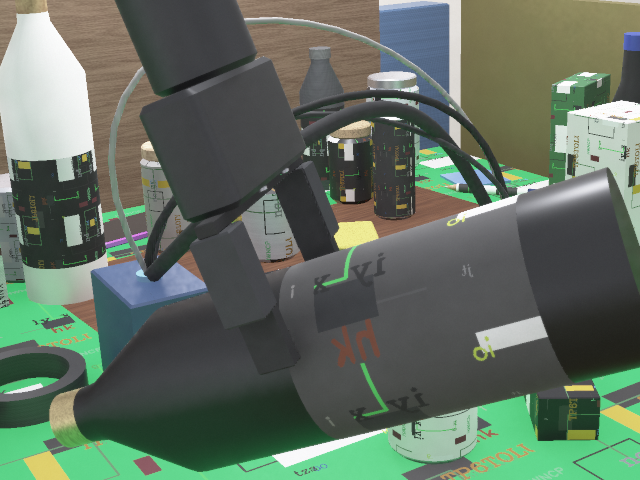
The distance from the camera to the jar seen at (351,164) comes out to 52 inches.
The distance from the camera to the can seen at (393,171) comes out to 49 inches.
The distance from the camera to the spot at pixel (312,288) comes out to 18 inches.
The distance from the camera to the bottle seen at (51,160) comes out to 39 inches.
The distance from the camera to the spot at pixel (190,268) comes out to 45 inches.
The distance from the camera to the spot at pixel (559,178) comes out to 47 inches.
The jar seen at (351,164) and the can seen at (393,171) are 4 inches apart.
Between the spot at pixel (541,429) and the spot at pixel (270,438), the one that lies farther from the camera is the spot at pixel (541,429).
